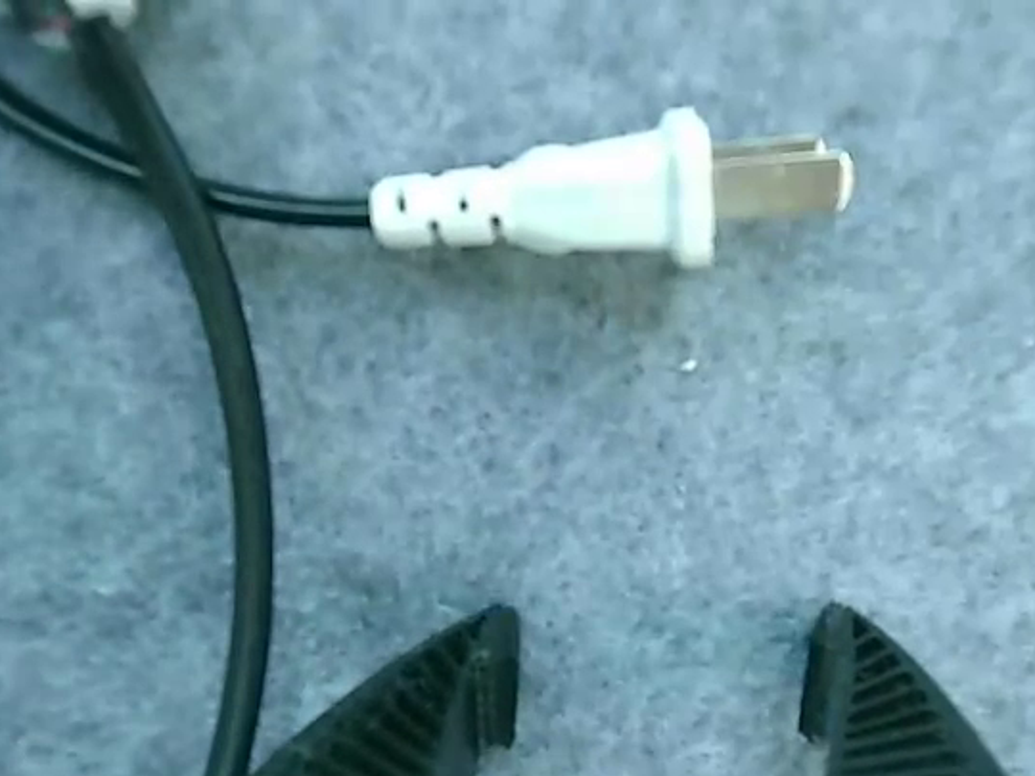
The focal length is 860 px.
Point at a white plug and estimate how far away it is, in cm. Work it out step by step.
Location: (648, 190)
Edges: (449, 172), (849, 198)
Span in pixels = sqrt((849 - 449)**2 + (198 - 172)**2) = 401 px
Physical span ~ 5.3 cm
Distance from the camera = focal length * physical span / span in pixels = 860 * 5.3 / 401 = 11.4 cm
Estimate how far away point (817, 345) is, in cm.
13.2
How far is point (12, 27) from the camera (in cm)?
12.0
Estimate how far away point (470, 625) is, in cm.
11.7
